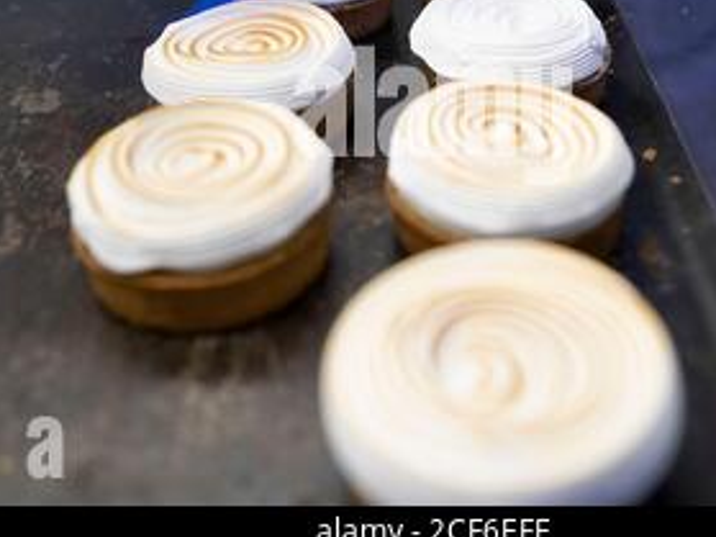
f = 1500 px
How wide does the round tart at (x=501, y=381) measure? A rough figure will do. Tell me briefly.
Roughly 10cm.
